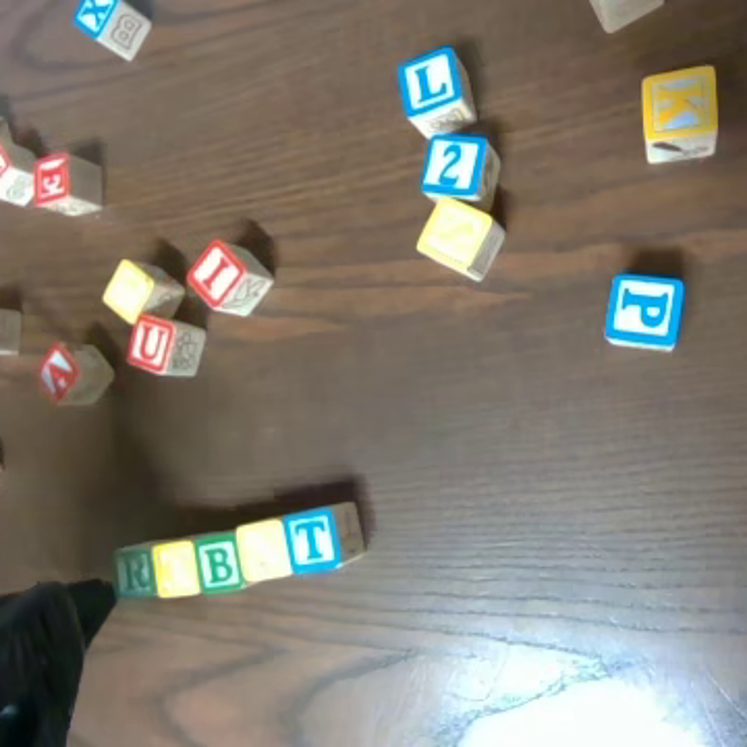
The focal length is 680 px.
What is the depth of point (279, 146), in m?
0.407
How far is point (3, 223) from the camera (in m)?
0.493
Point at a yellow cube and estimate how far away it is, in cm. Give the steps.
Pixel: (681, 106)
Edge pixels: (680, 71), (680, 158)
Apparent size = 158 − 71 = 87 px
Actual size ≈ 3.7 cm
Depth = focal length × actual size / apparent size = 680 × 3.7 / 87 = 28.9 cm
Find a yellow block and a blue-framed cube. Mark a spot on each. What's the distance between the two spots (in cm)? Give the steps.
Yellow block: pixel (262, 538), depth ≈ 36.1 cm
Blue-framed cube: pixel (644, 318), depth ≈ 29.5 cm
Offset in the image plane ≈ 21.3 cm
Depth offset = 36.1 − 29.5 = 6.6 cm
Total distance = √(offset in the image plane² + depth offset²) = √(21.3² + 6.6²) = 22.3 cm
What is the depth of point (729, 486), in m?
0.306
